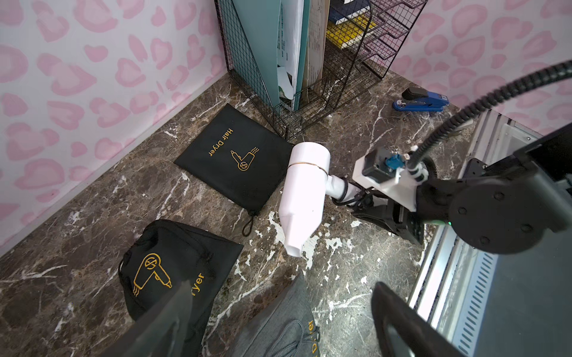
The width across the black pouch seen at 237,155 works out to 24.3 cm.
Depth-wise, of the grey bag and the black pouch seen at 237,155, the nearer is the grey bag.
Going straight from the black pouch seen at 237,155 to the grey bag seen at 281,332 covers 36.6 cm.
